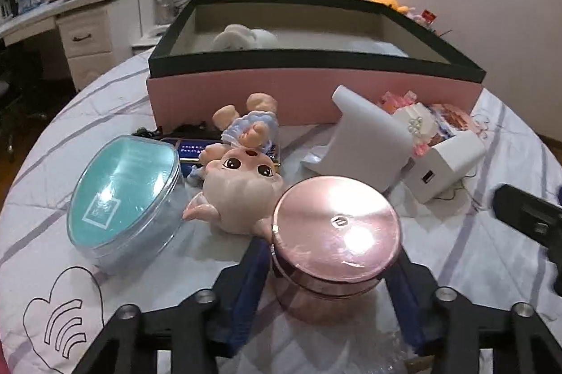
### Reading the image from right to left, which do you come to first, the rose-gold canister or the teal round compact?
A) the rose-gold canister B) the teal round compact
A

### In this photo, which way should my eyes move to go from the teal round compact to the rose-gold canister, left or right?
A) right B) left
A

